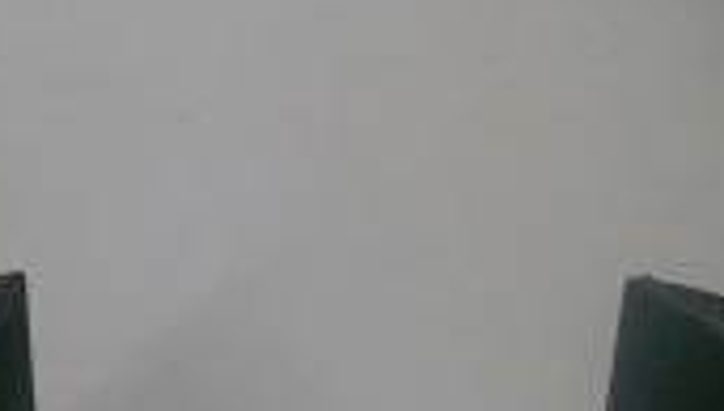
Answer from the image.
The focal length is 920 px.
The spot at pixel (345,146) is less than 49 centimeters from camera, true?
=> yes
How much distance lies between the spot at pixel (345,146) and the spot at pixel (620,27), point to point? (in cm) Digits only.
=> 10.6
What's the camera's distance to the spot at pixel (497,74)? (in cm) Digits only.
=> 24.6
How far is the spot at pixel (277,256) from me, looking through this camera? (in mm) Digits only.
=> 186
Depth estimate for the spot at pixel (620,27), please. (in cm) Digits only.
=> 27.7
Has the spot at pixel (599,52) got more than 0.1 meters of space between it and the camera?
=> yes
